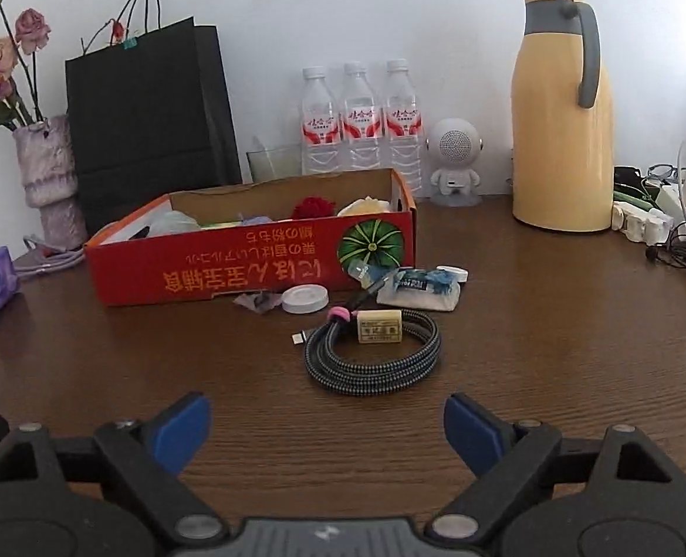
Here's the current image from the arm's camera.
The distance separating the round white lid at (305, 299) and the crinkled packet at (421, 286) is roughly 10 centimeters.
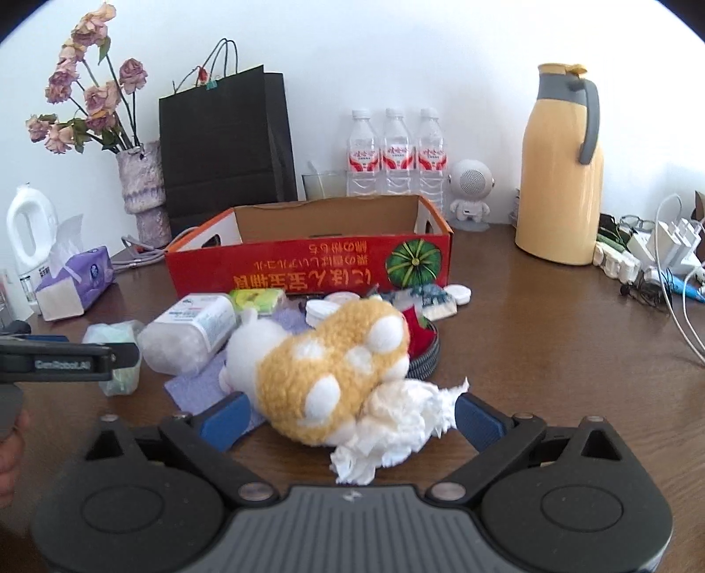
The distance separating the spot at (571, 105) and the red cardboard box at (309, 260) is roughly 43 centimeters.
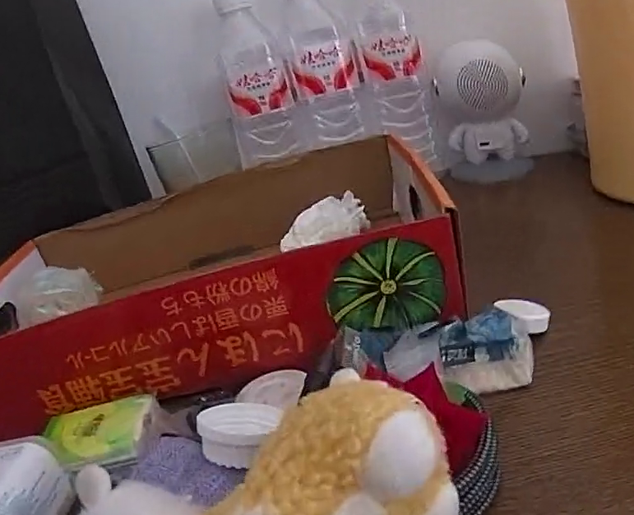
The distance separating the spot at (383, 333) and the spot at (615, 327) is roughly 12 centimeters.
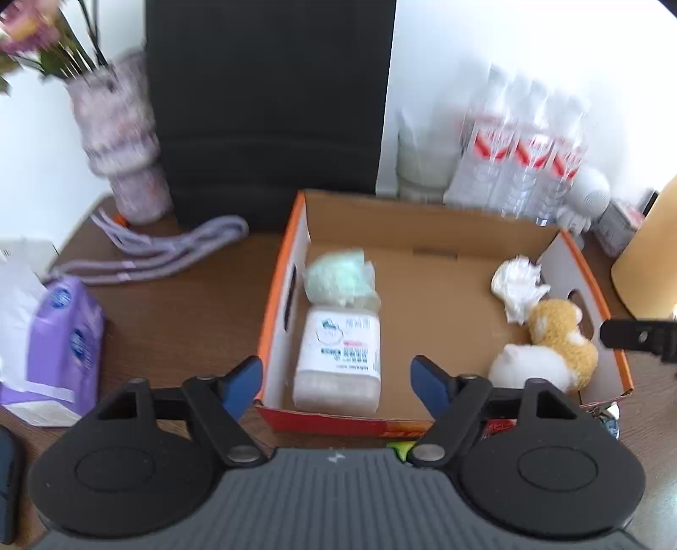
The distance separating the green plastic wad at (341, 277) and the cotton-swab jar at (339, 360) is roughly 7 centimeters.
